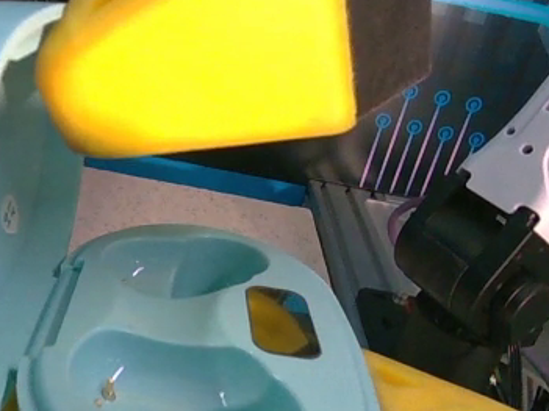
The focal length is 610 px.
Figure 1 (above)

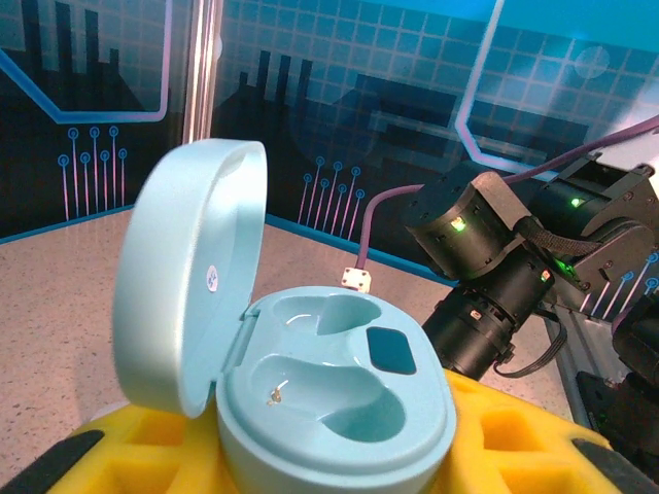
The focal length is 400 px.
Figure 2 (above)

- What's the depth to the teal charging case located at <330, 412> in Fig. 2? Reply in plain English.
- Approximately 0.066 m.
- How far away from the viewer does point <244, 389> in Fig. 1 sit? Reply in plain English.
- That's 0.066 m.
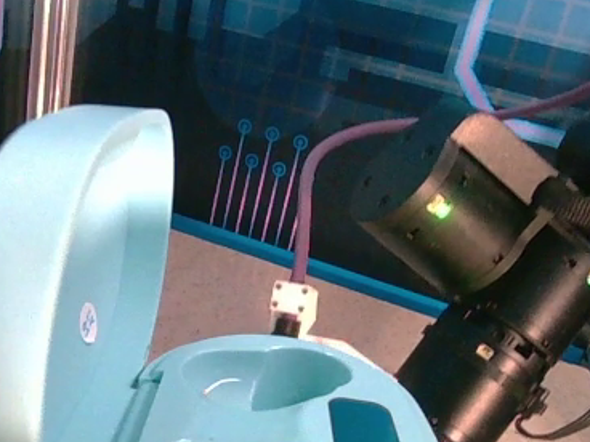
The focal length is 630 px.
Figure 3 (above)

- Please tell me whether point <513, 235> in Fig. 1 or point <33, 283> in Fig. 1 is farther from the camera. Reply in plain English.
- Looks like point <513, 235> in Fig. 1.
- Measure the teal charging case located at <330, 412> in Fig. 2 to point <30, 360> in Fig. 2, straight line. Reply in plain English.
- approx 0.389 m
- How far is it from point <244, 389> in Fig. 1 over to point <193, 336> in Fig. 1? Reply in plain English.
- roughly 0.008 m
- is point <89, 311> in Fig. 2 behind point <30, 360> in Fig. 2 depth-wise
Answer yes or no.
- Yes.
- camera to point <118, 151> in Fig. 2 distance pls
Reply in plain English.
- That's 0.679 m.
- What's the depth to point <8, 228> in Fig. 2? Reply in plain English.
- Approximately 0.548 m.
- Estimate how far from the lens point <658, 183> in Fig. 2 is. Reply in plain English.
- It's 0.263 m away.
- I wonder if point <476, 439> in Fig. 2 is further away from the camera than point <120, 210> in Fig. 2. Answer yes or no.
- No.
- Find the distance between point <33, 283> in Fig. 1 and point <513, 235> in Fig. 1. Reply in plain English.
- The distance is about 0.330 m.
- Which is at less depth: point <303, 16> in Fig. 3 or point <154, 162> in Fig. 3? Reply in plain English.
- It looks like point <154, 162> in Fig. 3 is nearer.
